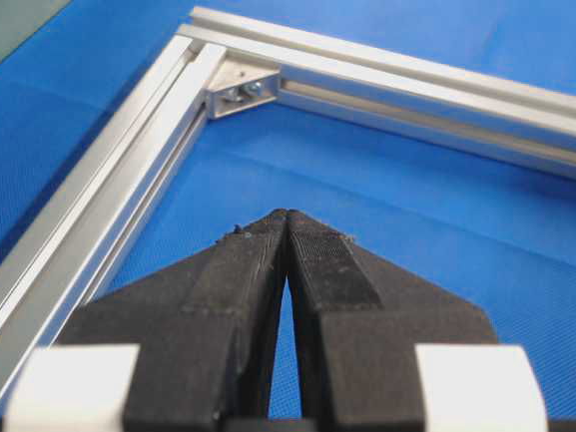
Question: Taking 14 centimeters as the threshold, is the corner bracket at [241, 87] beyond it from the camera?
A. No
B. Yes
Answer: B

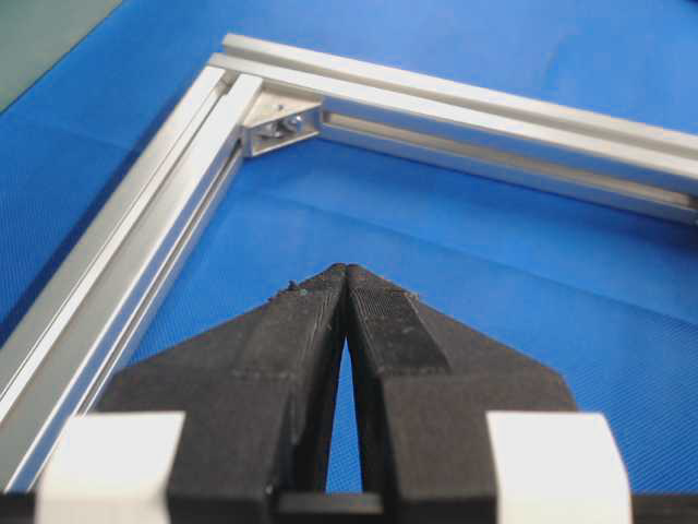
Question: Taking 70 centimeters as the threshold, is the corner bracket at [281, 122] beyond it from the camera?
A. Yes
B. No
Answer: B

